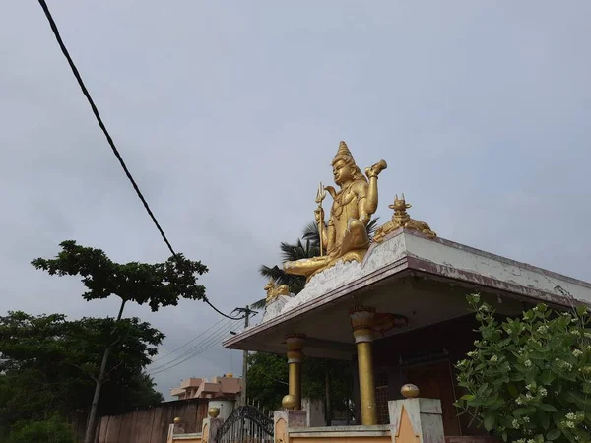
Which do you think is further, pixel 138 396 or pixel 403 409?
pixel 138 396

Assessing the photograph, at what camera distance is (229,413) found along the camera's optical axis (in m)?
8.62

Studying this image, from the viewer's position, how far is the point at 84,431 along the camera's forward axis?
18203 millimetres

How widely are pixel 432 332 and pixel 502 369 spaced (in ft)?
15.4

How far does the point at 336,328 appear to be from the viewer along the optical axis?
9.29 meters

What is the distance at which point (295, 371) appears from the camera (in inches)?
352

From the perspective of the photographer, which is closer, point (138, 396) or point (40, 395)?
point (40, 395)

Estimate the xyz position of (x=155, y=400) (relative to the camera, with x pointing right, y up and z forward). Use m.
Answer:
(-10.20, -12.99, 33.66)

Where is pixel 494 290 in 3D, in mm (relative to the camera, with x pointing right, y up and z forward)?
(2751, -958, 6387)

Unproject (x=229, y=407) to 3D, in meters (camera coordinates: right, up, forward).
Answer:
(-1.25, -3.50, 8.73)

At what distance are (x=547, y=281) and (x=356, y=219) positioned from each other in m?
3.32

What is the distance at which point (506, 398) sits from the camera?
4465mm

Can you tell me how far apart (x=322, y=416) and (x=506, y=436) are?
51.3 ft

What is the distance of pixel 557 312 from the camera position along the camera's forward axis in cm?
688

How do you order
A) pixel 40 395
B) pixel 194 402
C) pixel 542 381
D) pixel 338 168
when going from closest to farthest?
pixel 542 381, pixel 338 168, pixel 194 402, pixel 40 395

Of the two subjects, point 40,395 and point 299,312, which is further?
point 40,395

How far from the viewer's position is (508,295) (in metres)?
6.51

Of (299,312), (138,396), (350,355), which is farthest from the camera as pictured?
(138,396)

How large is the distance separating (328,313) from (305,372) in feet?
34.4

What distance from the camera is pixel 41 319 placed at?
17.8m

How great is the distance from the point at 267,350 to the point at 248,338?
1.69 metres

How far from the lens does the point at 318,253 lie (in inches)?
725

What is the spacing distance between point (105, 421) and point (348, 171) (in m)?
14.9
